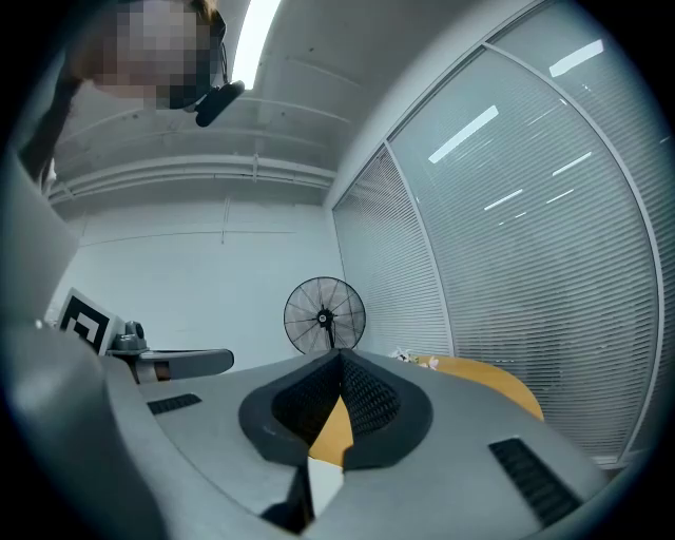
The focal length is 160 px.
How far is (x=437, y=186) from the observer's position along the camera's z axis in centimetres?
82.9

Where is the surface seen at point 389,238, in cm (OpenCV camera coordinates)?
(37.9, -23.9, 121.3)

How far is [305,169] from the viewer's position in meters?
1.72

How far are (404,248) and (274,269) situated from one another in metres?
1.38

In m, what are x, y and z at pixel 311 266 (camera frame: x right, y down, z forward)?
(-0.366, -0.037, 1.933)

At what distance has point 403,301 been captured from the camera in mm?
1110

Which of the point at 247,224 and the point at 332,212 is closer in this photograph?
the point at 247,224

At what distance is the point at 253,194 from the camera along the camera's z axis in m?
1.89

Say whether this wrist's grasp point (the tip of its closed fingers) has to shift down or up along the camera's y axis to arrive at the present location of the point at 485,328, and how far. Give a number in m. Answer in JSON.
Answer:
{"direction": "down", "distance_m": 0.248}

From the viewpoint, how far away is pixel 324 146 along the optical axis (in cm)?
195.8

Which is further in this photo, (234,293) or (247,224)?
(247,224)

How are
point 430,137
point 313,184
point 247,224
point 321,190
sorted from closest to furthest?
point 430,137 < point 247,224 < point 313,184 < point 321,190

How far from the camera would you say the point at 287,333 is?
1.42m

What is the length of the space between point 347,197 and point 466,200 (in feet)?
4.21

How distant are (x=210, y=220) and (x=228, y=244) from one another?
1.331 ft

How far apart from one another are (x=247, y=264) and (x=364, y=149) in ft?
5.72

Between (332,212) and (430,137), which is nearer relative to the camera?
(430,137)

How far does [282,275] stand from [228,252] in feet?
2.19

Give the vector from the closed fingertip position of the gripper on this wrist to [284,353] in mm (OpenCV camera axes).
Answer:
(-599, 842, 1413)

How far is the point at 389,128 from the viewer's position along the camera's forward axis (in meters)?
1.07

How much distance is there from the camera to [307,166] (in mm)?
1709

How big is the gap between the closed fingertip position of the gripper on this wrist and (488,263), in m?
0.90

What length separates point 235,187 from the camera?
1799 mm

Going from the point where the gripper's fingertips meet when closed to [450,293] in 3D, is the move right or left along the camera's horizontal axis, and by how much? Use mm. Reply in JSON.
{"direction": "right", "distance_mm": 630}

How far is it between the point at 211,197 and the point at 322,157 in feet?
5.57

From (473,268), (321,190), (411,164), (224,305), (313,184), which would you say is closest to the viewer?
(473,268)

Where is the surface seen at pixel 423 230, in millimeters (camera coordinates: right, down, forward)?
(523, -249, 939)
